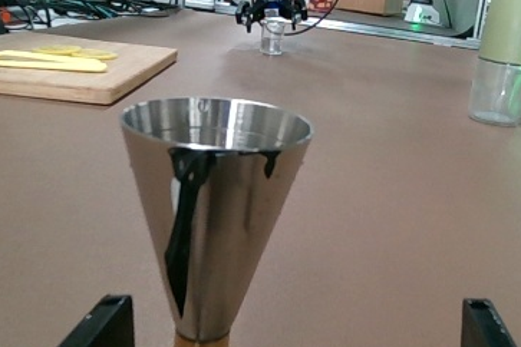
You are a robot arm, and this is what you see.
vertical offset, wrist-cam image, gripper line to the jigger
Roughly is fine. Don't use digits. up: five centimetres
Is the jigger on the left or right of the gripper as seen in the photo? left
